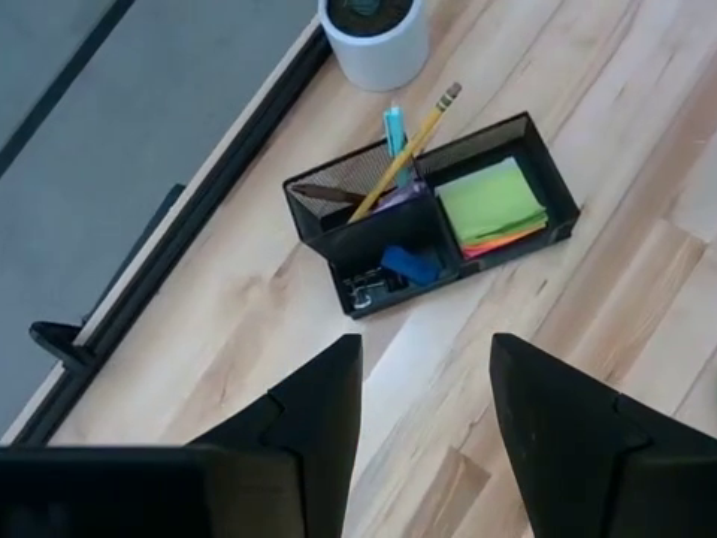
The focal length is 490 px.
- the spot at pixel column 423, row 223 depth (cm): 41.1
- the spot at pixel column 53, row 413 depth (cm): 48.2
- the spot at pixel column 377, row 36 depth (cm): 42.6
